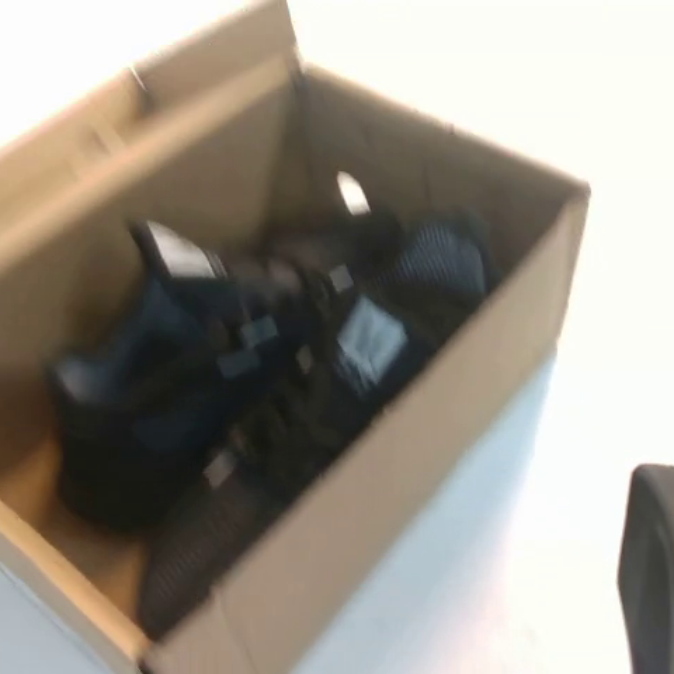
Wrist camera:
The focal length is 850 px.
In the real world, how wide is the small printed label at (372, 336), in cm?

That'd be about 3 centimeters.

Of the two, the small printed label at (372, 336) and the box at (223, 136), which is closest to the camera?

Looks like the small printed label.

